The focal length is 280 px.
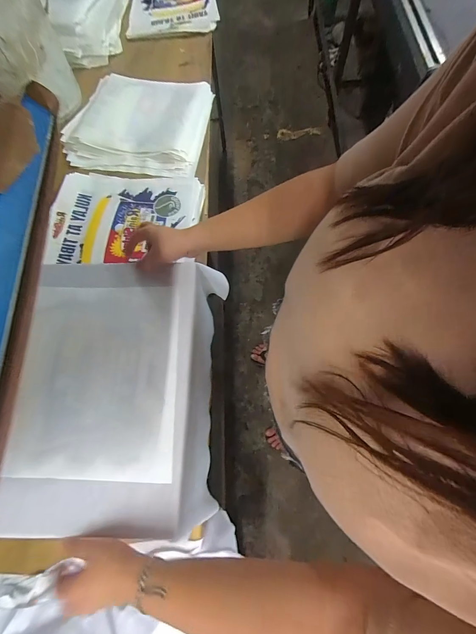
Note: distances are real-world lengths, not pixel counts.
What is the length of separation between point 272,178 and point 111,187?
1.368 m

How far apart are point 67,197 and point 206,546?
0.858 m

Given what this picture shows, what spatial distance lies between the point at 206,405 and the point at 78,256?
494mm

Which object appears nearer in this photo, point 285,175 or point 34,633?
point 34,633

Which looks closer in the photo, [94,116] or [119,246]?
[119,246]

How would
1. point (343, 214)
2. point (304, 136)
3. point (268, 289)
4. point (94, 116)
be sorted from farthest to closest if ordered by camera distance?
point (304, 136), point (268, 289), point (94, 116), point (343, 214)

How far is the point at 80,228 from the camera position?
0.726 meters

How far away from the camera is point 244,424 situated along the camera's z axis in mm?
1300

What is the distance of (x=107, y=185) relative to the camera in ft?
2.541

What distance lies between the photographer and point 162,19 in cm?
100.8

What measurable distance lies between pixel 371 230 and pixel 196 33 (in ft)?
4.260

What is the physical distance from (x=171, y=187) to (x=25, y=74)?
48.3 centimetres

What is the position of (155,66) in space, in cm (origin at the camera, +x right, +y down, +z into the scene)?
(-29.3, -88.4, 98.2)

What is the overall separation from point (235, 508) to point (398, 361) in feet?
4.077

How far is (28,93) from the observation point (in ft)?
0.738

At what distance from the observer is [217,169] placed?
5.361 feet

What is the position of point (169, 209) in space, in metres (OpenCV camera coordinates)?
(-0.183, -0.285, 0.738)

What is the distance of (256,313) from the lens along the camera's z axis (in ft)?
4.861

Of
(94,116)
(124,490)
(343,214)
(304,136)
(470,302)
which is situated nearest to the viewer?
(470,302)

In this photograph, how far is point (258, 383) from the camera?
4.381 feet

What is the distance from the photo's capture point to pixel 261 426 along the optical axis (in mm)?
1309

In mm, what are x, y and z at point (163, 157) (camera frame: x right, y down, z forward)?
(-215, -462, 804)

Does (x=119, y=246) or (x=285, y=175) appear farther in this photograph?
(x=285, y=175)
